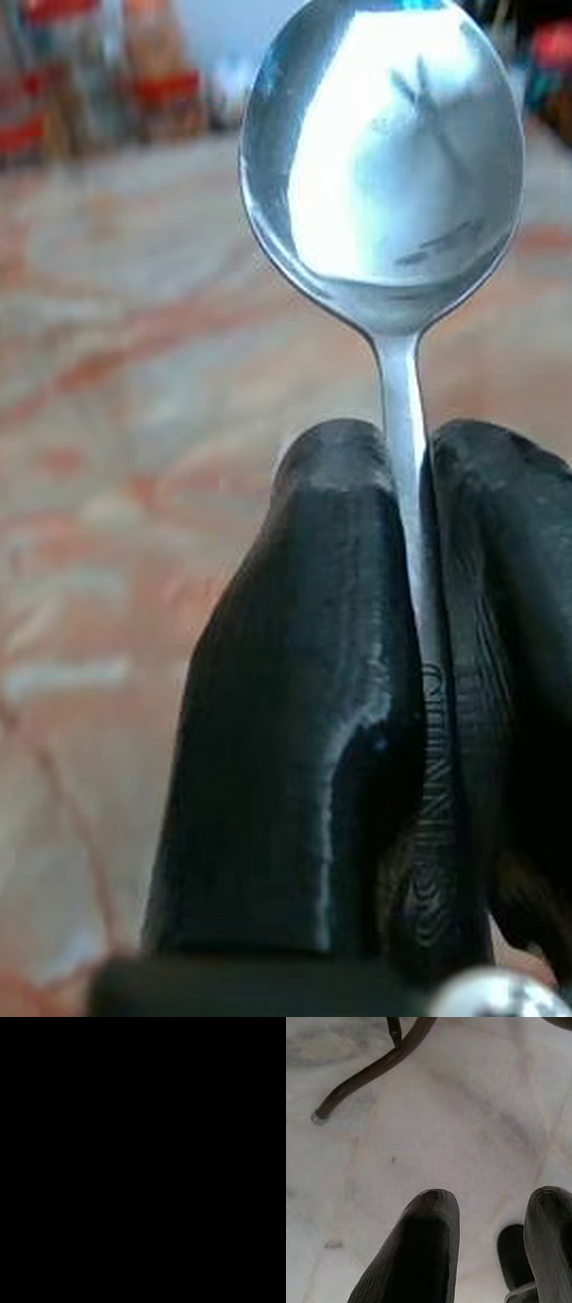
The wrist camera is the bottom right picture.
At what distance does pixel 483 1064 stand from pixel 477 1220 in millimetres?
262

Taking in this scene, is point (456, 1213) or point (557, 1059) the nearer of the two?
point (456, 1213)

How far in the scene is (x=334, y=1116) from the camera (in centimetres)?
73.0

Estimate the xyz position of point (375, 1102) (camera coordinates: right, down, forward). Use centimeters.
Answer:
(-9.1, -10.0, 71.8)

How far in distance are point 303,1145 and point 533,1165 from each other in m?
0.401

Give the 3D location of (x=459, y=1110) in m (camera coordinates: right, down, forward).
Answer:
(0.051, -0.084, 0.687)

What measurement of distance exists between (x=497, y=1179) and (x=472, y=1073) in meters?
0.185

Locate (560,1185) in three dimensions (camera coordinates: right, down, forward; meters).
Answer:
(0.212, 0.041, 0.638)

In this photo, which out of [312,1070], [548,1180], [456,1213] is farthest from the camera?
[312,1070]

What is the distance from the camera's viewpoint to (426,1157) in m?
0.690

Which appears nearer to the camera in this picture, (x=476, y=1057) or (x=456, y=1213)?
(x=456, y=1213)

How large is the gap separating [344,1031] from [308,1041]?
70 millimetres

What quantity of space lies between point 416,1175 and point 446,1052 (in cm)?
21.7

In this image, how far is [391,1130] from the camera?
27.82 inches

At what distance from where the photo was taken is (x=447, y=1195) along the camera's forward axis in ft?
0.321

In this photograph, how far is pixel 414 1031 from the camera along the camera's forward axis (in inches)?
20.49

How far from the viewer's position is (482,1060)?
0.688 meters

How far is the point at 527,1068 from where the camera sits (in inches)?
26.39

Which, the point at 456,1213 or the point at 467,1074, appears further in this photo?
the point at 467,1074

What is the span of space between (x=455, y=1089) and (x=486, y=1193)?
0.183 meters

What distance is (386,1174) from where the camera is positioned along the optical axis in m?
0.700

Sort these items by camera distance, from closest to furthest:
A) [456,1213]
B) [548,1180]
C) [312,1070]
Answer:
[456,1213] < [548,1180] < [312,1070]

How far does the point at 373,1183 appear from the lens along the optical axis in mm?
702
